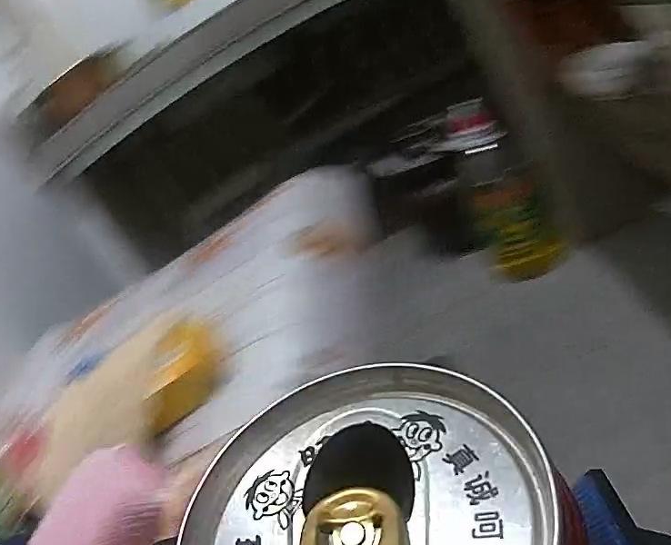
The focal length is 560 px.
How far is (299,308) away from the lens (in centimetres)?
45.5

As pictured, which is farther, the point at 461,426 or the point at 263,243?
the point at 263,243

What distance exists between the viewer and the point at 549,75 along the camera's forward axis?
3.033ft

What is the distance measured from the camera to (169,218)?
5.486 feet

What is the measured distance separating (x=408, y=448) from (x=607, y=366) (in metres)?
0.86

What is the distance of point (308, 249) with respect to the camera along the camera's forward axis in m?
0.56

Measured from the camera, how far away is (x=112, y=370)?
0.41 m

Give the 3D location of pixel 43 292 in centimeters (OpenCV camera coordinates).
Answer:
(-60.8, 2.4, 104.6)

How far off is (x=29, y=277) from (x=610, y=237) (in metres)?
1.21

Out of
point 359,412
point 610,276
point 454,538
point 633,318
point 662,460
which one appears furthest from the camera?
point 610,276

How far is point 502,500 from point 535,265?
1116 mm

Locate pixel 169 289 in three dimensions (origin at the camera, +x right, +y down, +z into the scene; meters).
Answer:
(-0.217, 0.018, 0.709)

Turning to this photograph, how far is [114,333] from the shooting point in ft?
2.31

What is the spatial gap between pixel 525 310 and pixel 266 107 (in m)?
0.89

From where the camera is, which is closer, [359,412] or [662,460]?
[359,412]

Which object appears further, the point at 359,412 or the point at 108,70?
the point at 108,70

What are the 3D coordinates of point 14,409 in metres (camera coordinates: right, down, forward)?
(-0.472, 0.178, 0.695)

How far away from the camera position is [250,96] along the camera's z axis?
1479 mm

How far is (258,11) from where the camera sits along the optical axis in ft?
3.56

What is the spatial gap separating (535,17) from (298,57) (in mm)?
723

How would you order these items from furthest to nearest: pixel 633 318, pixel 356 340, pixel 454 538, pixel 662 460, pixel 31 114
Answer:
pixel 31 114 > pixel 633 318 > pixel 662 460 > pixel 356 340 > pixel 454 538

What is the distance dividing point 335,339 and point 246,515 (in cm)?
33.3

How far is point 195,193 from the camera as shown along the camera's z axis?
1.75 metres
